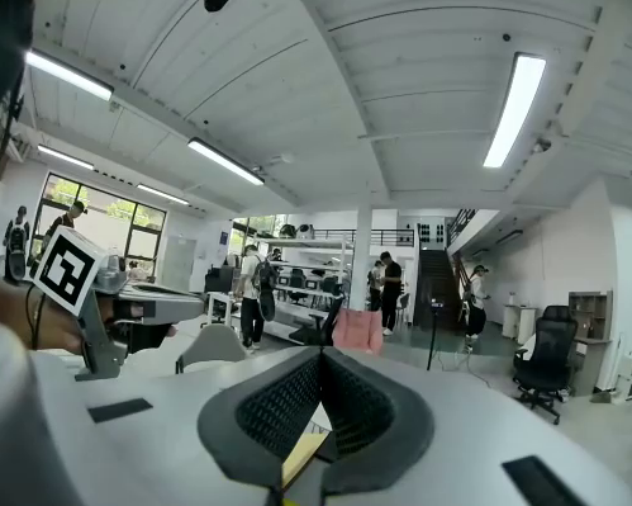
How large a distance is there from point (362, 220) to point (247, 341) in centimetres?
277.1

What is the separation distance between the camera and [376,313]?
8.492 ft

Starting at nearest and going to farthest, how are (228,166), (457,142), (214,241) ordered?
(457,142) → (228,166) → (214,241)

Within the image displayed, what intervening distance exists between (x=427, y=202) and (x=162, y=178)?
198.22 inches

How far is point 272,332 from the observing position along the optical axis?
3.31 m

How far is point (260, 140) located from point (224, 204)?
8.702 feet

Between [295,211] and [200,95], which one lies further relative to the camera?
[295,211]

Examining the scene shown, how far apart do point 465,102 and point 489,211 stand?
8.364 feet

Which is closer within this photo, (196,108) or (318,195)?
(196,108)

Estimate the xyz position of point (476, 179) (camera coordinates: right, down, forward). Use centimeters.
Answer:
(232.3, -107.2, 219.2)

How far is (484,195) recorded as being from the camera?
2.36 meters

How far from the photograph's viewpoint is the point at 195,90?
1441mm

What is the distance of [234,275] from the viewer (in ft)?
9.87

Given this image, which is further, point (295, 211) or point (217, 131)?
point (295, 211)

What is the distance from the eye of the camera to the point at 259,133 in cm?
214.7

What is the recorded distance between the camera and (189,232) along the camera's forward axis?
4898mm

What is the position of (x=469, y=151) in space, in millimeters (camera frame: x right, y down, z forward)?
(1795, -1200, 1741)

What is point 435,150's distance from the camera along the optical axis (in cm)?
191.0

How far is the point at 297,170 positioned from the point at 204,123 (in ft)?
4.94

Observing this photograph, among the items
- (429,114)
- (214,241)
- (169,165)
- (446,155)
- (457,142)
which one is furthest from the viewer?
(214,241)

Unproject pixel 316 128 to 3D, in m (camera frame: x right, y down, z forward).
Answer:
(-0.007, -1.410, 1.969)

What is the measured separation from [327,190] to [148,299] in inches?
142.49

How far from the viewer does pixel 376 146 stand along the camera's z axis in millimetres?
2054
